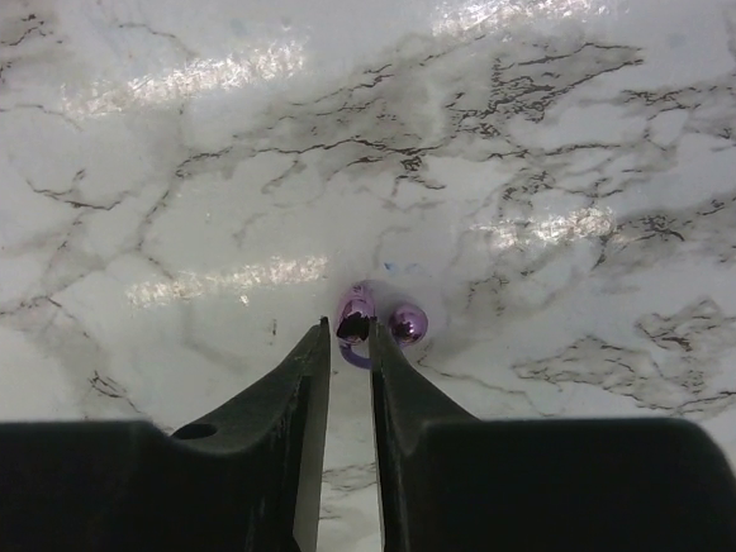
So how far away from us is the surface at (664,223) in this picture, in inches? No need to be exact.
6 inches

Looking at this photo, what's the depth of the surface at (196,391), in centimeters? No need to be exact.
18 centimeters

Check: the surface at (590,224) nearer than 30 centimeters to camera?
yes

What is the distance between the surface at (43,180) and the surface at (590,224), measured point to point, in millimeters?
171 millimeters

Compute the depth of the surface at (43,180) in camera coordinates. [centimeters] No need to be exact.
16 centimeters

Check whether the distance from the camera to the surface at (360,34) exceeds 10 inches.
no

